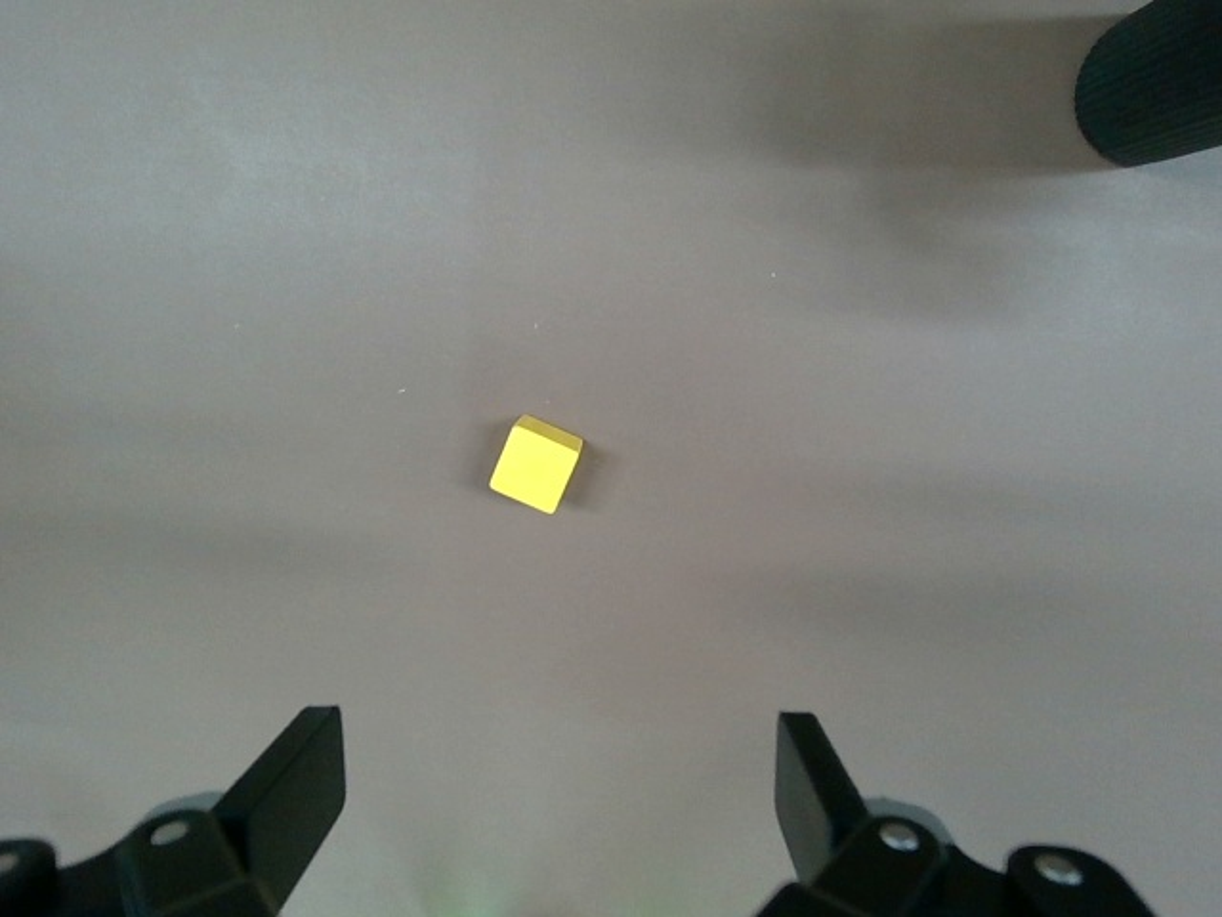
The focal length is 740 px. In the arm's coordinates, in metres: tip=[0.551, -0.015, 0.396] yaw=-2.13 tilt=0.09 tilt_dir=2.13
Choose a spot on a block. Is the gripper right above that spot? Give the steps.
Block: pixel (541, 453)
Spot straight below the gripper: (616, 436)
Offset right in the image ≈ -0.051 m
Offset up in the image ≈ -0.004 m
Image right, in the arm's axes = (cos(yaw), sin(yaw)) = (cos(-2.13), sin(-2.13)) = (-0.531, -0.848)
Image up, in the arm's axes = (-sin(yaw), cos(yaw)) = (0.848, -0.531)
Move = offset right × image right + offset up × image up = -0.051 × (-0.531, -0.848) + (-0.004) × (0.848, -0.531) = (0.024, 0.045) m
Target = tip + move = (0.551, -0.015) + (0.024, 0.045) = (0.575, 0.030) m
Length of the move = √(0.024² + 0.045²) = 0.051 m
Lined up (within 0.02 m)? 0.051 ≥ 0.02, so no
